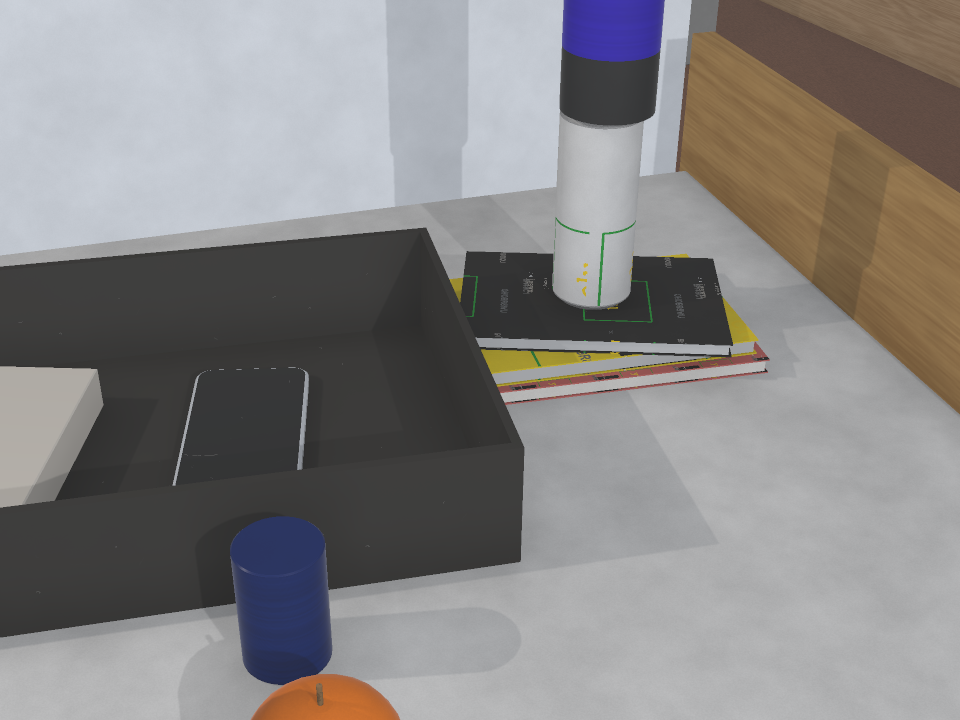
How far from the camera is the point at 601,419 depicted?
810mm

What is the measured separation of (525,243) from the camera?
1.02 metres

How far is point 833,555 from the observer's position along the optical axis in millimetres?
701

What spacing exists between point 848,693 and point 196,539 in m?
0.32

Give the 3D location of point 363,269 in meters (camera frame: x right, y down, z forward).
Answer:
(-0.078, -0.061, 0.869)

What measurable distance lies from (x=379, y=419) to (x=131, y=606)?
8.21 inches

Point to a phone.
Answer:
(244, 424)

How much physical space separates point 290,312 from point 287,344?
0.073 feet

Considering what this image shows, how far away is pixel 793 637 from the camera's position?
64.7 cm

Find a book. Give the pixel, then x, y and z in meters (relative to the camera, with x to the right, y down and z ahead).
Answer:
(639, 324), at (0.104, -0.023, 0.849)

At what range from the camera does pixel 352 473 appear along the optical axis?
2.094ft

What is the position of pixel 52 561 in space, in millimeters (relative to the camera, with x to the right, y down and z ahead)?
(-206, 97, 625)

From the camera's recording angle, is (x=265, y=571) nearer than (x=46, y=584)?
Yes

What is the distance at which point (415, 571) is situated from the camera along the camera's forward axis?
680 mm

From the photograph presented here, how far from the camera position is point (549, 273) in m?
0.91

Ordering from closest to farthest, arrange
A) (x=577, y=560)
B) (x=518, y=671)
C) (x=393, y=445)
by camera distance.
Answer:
(x=518, y=671) → (x=577, y=560) → (x=393, y=445)

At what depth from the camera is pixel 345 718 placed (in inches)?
20.32

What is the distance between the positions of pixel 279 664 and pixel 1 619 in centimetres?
14.4

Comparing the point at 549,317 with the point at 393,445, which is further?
the point at 549,317
